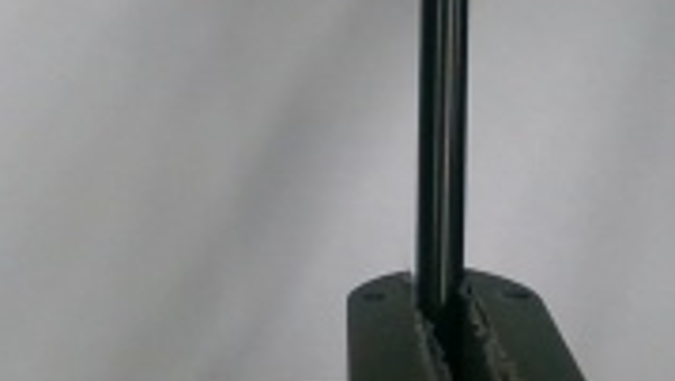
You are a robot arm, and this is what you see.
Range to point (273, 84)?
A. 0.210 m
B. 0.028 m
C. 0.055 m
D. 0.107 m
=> A
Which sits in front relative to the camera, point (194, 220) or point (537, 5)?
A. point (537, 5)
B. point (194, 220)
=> B
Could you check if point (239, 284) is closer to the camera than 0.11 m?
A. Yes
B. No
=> B
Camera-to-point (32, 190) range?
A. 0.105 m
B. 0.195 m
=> B
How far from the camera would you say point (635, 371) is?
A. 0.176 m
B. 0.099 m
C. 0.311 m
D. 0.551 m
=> A
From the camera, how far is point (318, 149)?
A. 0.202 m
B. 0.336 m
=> A
